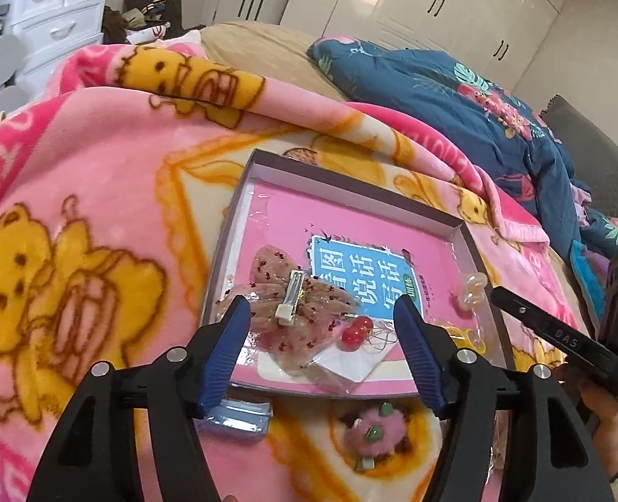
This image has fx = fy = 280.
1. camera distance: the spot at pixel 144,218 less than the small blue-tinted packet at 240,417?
No.
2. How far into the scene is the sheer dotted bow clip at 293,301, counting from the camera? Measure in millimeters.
195 mm.
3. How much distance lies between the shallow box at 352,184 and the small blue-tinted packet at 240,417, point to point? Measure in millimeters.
266 mm.
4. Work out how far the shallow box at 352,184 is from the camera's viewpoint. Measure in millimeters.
315 mm.
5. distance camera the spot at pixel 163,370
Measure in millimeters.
69 mm.
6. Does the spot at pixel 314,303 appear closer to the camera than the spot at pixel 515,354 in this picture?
Yes.
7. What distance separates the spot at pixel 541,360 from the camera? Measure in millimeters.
285 mm.
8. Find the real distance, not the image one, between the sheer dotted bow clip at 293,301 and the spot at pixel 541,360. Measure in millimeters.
394 mm.
